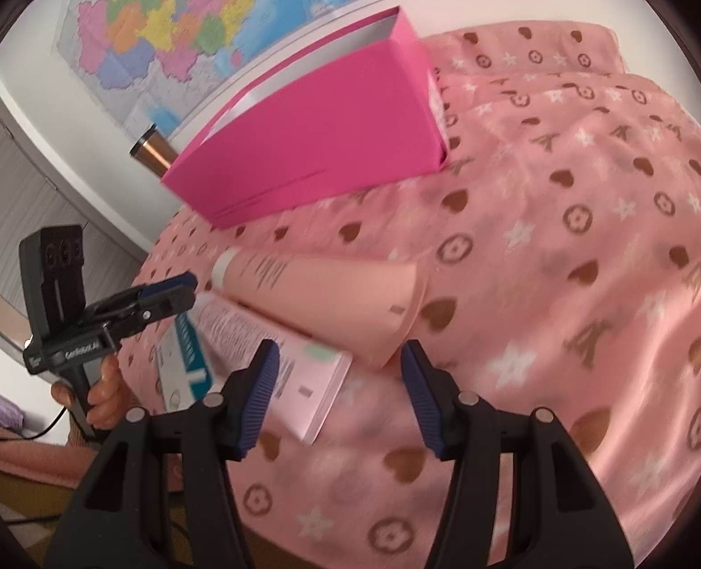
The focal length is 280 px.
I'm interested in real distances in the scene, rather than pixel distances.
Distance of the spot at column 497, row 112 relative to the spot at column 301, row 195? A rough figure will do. 8 inches
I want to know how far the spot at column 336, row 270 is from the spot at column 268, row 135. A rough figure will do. 5 inches
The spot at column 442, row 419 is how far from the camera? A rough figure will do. 3 inches
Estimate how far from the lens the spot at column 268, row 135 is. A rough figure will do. 7 inches
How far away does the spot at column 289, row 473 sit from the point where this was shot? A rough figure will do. 5 inches
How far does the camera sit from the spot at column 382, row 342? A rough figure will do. 5 inches
